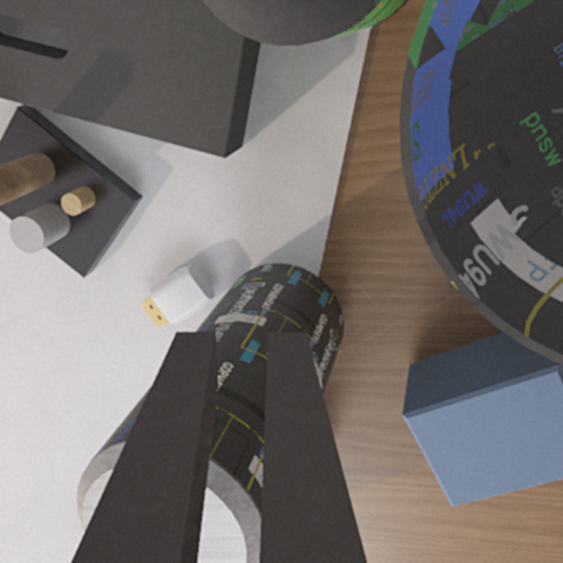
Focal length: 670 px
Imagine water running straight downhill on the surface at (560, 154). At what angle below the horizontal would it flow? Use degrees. 36
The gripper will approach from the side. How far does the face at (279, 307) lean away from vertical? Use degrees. 0
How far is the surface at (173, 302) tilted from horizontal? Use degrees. 0
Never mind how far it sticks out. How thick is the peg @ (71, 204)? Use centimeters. 0.9
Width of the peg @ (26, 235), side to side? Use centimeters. 1.6
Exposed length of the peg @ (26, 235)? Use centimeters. 2.0
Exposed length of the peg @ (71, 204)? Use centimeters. 1.2
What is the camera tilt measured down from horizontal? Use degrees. 63
